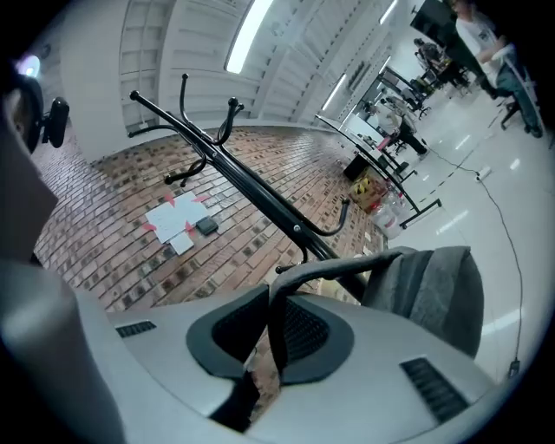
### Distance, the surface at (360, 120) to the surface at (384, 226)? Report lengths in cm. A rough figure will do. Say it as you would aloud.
three hundred sixty-nine centimetres

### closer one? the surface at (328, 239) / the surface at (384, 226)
the surface at (328, 239)

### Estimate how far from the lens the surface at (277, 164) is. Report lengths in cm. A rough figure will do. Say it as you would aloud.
one hundred twenty-five centimetres

